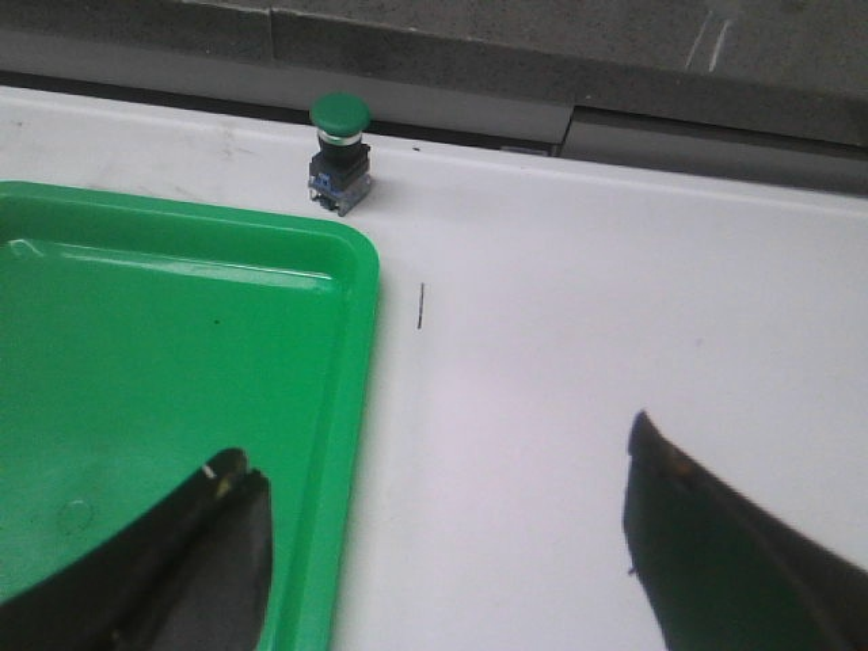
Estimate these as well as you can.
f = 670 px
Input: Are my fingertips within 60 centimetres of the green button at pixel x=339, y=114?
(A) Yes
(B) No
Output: (A)
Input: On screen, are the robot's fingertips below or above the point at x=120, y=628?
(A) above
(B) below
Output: (A)
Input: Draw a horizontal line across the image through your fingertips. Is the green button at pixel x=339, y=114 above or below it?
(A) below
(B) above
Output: (B)
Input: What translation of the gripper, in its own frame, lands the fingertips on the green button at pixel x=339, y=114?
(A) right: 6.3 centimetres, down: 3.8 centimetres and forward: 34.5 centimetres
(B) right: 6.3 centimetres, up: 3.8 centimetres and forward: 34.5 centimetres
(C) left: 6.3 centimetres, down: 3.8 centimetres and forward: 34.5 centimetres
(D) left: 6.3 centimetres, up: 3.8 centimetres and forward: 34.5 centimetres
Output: (D)
